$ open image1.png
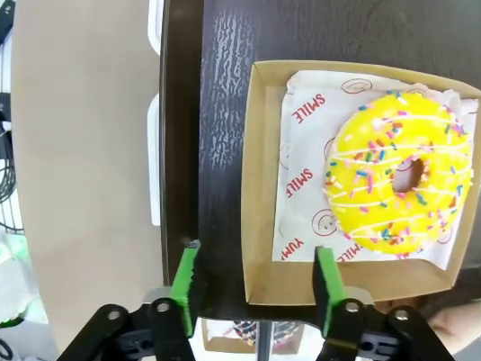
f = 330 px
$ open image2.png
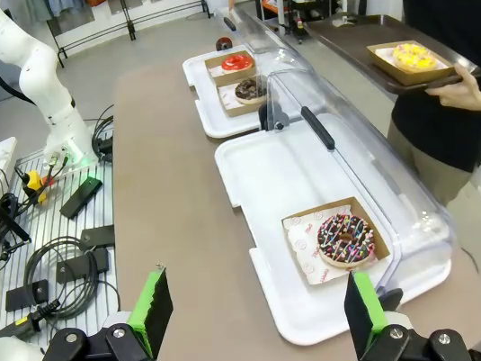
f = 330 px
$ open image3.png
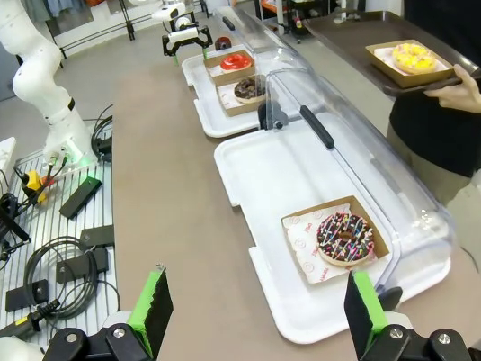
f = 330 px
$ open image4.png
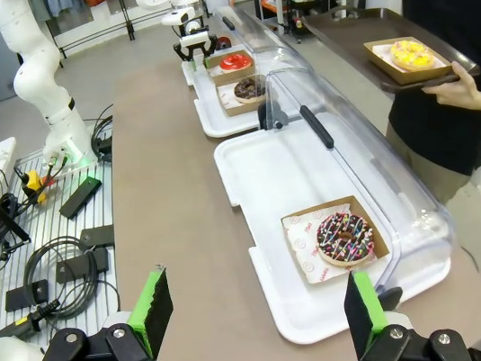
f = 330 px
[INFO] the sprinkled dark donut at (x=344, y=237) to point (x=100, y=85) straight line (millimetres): 3041
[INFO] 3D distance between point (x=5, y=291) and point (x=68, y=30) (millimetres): 3934
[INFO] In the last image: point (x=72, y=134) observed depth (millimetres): 956
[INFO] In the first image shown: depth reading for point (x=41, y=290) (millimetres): 473
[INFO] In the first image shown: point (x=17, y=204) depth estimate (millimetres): 594
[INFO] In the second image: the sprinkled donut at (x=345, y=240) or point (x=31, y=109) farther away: point (x=31, y=109)
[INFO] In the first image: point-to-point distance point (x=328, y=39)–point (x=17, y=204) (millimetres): 695
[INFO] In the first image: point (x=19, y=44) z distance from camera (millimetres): 387
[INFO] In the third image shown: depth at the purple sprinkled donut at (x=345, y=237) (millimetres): 492
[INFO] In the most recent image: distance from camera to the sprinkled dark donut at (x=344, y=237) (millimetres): 492
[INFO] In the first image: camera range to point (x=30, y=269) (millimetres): 622
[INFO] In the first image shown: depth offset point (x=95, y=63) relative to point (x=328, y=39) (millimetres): 221
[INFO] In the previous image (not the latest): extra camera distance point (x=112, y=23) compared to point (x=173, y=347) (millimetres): 3234
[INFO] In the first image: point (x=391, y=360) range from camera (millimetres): 89
